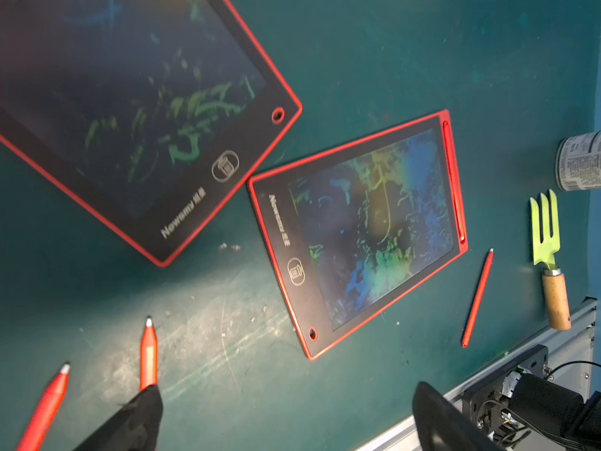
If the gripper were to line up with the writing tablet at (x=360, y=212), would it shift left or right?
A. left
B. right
B
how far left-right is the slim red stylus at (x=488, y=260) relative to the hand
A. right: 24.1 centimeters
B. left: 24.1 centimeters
A
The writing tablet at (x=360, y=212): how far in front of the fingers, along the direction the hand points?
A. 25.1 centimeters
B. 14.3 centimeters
B
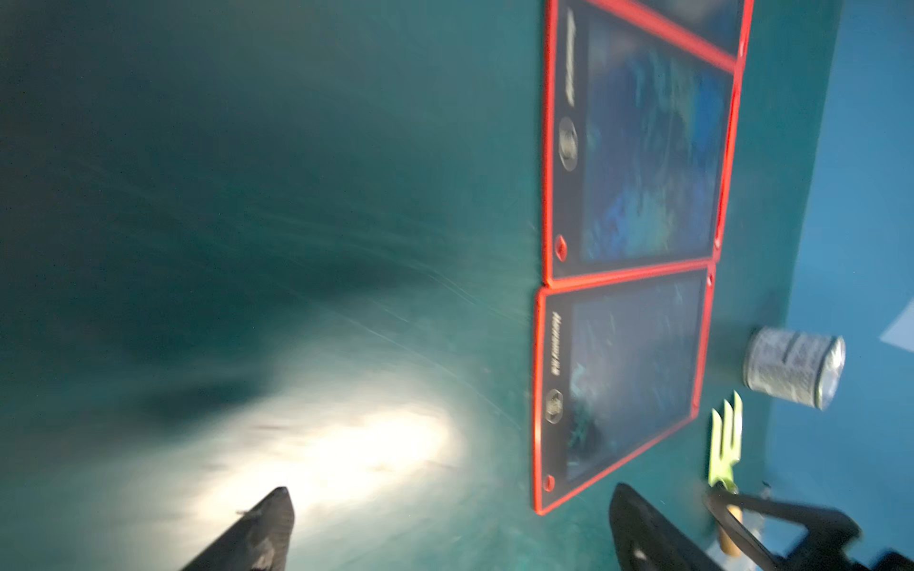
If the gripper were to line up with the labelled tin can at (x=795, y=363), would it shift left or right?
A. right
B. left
A
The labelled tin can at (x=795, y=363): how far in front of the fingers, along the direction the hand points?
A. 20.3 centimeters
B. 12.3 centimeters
A
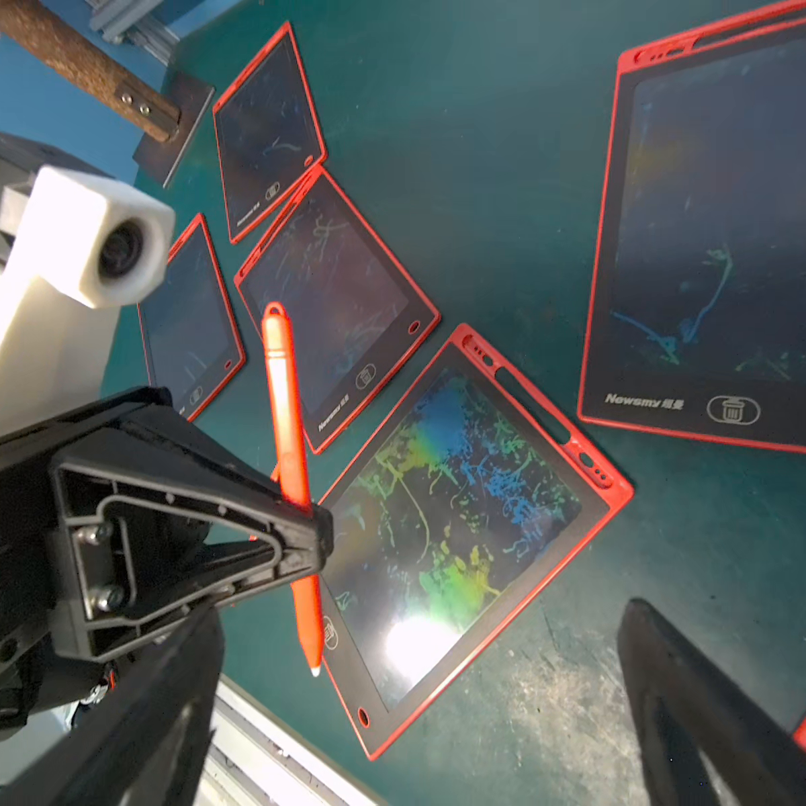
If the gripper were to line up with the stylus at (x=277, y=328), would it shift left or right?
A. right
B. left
B
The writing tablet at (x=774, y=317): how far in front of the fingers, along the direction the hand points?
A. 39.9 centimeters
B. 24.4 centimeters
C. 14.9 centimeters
C
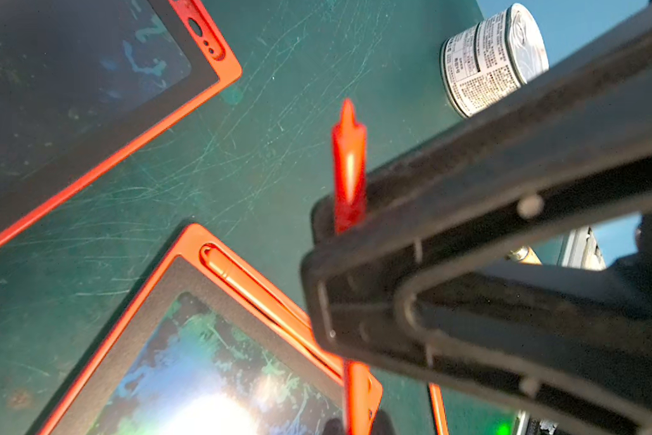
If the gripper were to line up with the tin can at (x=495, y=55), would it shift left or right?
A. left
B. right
B
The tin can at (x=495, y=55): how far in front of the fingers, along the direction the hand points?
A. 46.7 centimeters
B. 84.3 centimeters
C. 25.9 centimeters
C
